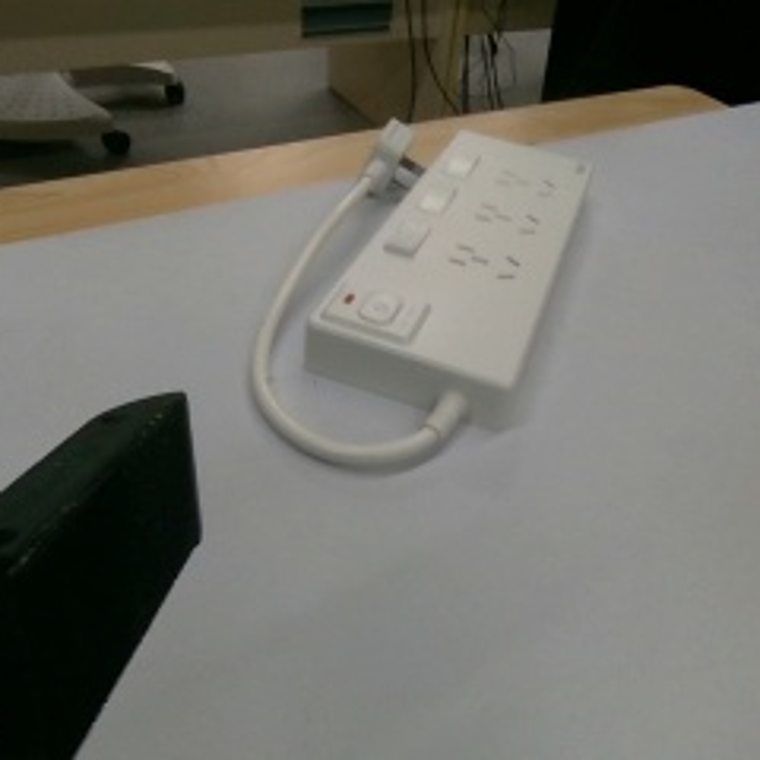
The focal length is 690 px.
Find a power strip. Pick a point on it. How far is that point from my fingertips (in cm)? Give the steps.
Where the fingertips would meet: pixel (484, 419), depth ≈ 11.2 cm
Power strip: pixel (422, 324), depth ≈ 27.8 cm
Ahead = object depth − fingertip depth = 27.8 − 11.2 = 16.6 cm
Right of the fingertips ≈ -0.9 cm
Down from the fingertips ≈ -2.8 cm
Straight-line distance = √(ahead² + right² + down²) = √(16.6² + (-0.9)² + (-2.8)²) = 16.9 cm
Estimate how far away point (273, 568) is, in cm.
21.8
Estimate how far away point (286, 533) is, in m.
0.227
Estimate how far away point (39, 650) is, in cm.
6.4
